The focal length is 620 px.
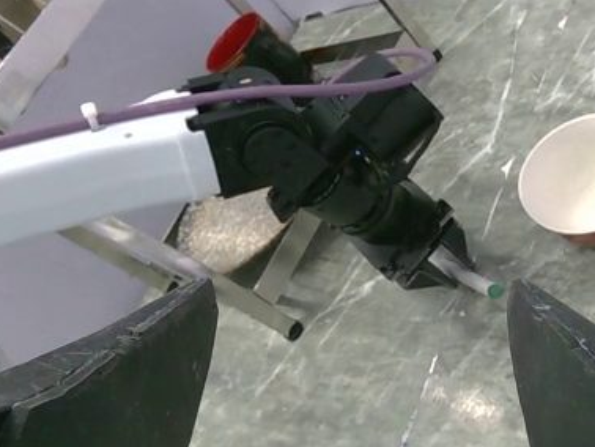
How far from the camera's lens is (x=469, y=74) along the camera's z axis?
715 millimetres

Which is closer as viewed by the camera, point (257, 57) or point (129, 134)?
point (129, 134)

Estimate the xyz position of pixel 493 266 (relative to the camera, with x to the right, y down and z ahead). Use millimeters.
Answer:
(181, 40, 556)

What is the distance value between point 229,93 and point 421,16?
544 mm

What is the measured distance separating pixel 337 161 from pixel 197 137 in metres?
0.098

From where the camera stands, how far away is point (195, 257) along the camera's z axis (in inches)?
31.55

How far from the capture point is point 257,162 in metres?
0.393

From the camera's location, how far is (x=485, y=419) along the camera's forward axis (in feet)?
1.590

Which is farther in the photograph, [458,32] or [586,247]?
[458,32]

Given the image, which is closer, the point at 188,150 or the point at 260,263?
the point at 188,150

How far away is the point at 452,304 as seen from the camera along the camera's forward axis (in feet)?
1.848

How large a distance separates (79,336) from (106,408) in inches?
33.66

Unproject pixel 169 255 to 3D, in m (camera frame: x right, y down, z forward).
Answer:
(-0.116, 0.030, 0.590)

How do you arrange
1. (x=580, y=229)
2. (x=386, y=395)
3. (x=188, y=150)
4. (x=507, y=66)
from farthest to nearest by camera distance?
(x=507, y=66) > (x=386, y=395) > (x=580, y=229) > (x=188, y=150)

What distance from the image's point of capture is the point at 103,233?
57.9 cm

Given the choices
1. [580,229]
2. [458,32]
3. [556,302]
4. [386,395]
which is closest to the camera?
[556,302]

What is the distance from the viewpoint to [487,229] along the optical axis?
0.582 meters

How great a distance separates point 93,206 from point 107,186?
0.052 feet

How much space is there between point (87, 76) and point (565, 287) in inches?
27.00

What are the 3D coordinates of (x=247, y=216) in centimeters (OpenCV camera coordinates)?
(-5.9, -0.9, 77.5)

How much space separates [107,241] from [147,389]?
502 millimetres

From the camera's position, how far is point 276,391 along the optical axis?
65.3cm

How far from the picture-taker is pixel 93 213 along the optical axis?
1.279 feet
